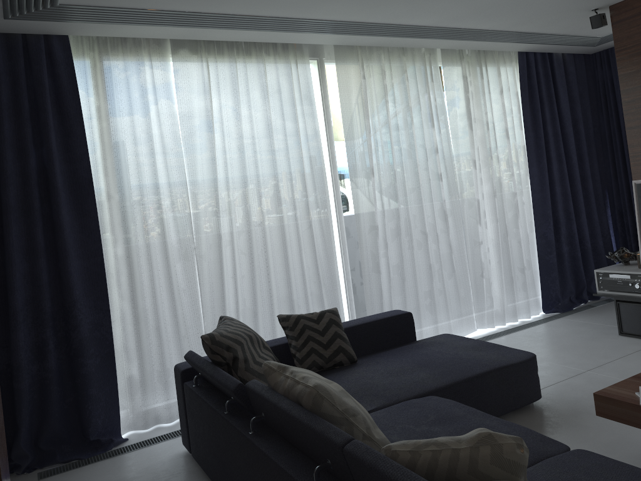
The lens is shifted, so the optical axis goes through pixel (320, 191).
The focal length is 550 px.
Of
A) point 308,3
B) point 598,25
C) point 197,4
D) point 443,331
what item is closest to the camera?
point 197,4

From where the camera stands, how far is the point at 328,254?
4307 millimetres

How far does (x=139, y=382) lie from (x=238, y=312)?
30.5 inches

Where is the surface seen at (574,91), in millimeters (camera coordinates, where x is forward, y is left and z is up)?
(5740, -2641, 1031)

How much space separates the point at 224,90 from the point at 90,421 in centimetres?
235

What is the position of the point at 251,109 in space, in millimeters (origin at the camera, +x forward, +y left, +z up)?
(4088, 511, 605)

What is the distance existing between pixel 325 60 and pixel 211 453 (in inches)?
122

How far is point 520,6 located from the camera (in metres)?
3.98

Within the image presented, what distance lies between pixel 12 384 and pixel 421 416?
2356 mm

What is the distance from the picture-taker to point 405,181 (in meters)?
4.71

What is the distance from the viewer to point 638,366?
3653 millimetres

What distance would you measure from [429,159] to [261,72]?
168 centimetres

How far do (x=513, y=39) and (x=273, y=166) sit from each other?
8.17 ft

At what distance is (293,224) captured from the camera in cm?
419

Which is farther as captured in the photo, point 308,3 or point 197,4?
point 308,3

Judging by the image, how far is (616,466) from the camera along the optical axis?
1895 mm

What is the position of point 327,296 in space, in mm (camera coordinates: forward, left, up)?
(4301, -56, -820)

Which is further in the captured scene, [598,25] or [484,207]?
[484,207]

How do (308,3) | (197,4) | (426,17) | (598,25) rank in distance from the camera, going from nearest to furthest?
(197,4)
(308,3)
(426,17)
(598,25)

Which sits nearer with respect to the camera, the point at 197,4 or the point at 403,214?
the point at 197,4

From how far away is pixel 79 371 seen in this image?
3342 millimetres

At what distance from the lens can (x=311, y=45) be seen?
4.47 m

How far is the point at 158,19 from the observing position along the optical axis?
3.34 m
